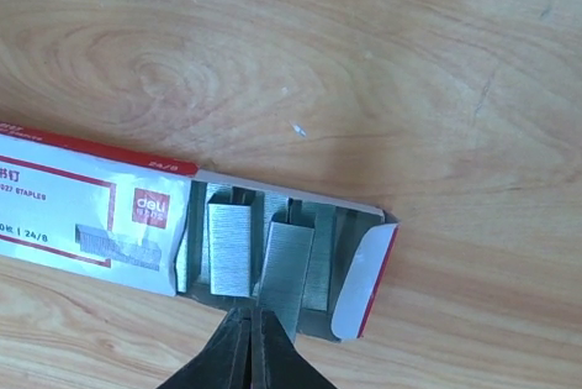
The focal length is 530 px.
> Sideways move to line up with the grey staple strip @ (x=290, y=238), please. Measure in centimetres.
Right by 1.6cm.
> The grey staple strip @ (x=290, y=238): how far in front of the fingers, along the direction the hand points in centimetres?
1.4cm.
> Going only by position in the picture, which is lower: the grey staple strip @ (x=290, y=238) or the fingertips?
The fingertips.
